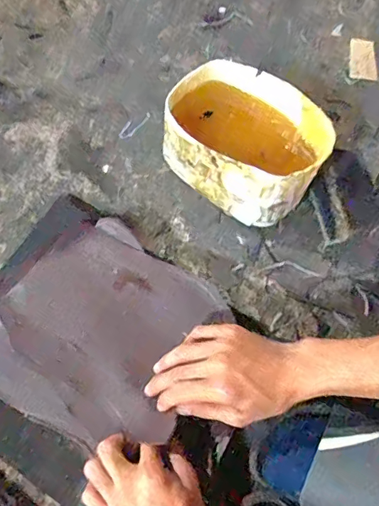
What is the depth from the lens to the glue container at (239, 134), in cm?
57.4
